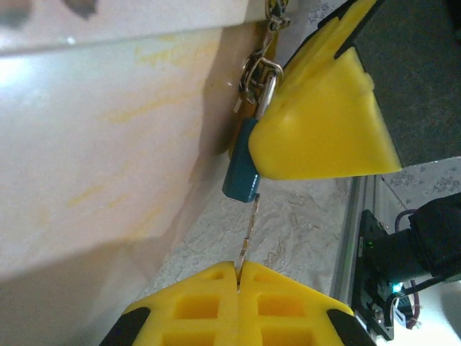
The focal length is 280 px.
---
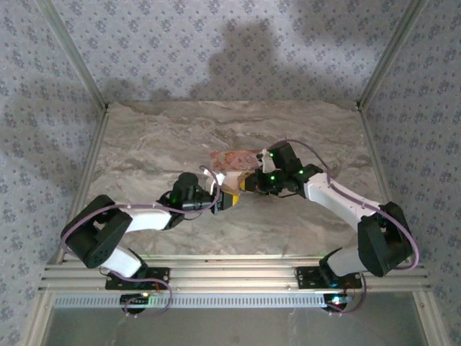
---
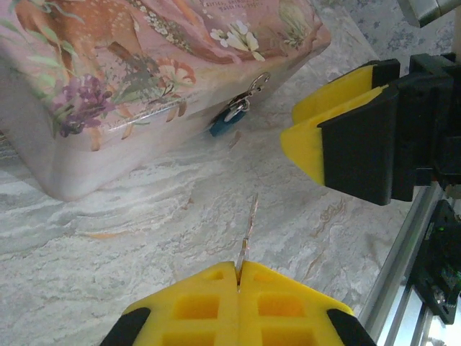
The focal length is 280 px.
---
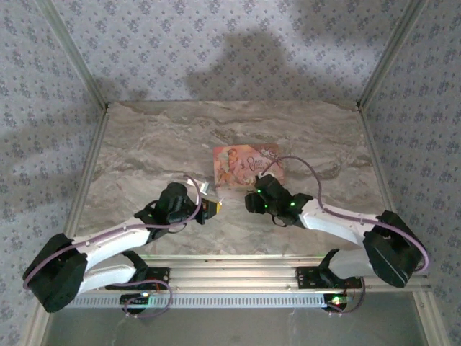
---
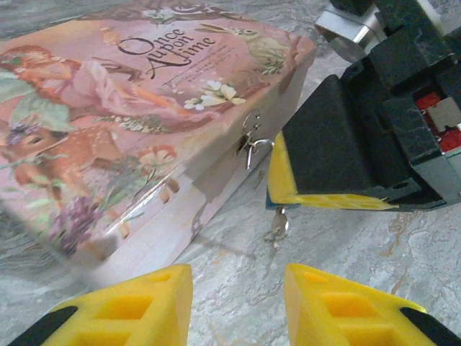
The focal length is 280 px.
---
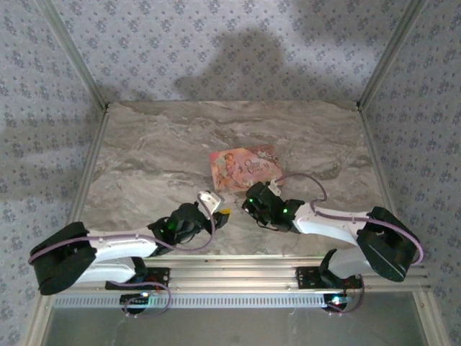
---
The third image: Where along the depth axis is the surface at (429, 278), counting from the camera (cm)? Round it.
approximately 33 cm
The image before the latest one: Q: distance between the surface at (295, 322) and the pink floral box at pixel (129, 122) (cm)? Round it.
approximately 13 cm
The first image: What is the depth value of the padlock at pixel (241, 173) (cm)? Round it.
approximately 9 cm
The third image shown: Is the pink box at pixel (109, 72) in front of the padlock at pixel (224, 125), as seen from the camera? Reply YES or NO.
YES
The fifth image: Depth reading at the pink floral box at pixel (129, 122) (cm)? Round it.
approximately 16 cm
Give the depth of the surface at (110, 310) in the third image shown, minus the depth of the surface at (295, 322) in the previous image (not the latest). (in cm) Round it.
8 cm
